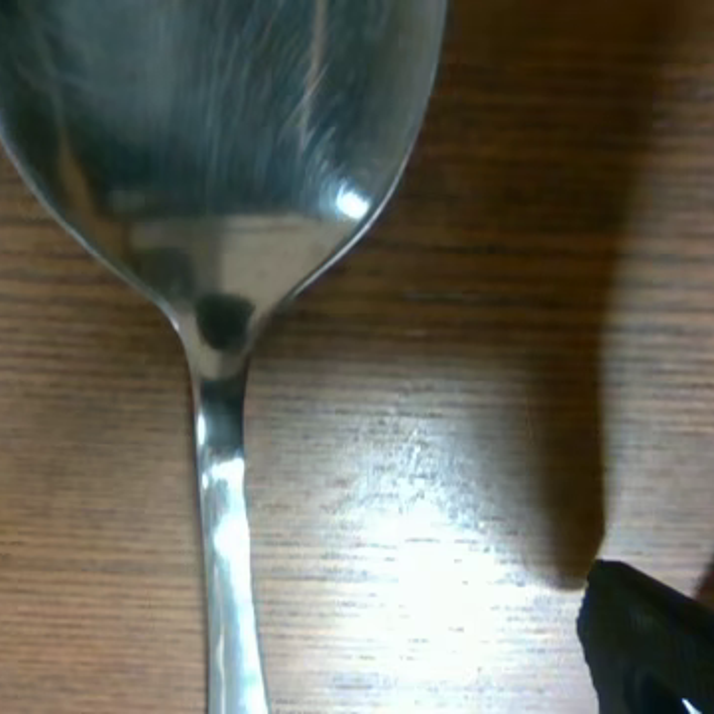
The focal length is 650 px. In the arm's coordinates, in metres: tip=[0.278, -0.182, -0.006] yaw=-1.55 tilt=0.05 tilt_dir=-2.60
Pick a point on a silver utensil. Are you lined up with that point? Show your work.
Silver utensil: at (207, 119)
Spot straight below the gripper: (264, 576)
Gap right in the image: about -0.006 m
Gap up in the image: about 0.066 m
Image right, in the arm's axes = (cos(yaw), sin(yaw)) = (cos(-1.55), sin(-1.55)) = (0.021, -1.000)
Image up, in the arm's axes = (-sin(yaw), cos(yaw)) = (1.000, 0.021)
Move = gap right * image right + gap up * image up = -0.006 * (0.021, -1.000) + 0.066 * (1.000, 0.021) = (0.066, 0.007) m
New position = tip + move = (0.278, -0.182) + (0.066, 0.007) = (0.344, -0.175) m
Distance to move = sqrt(0.066^2 + 0.007^2) = 0.066 m
Lined up (within 0.02 m)? 0.066 >= 0.02, so no
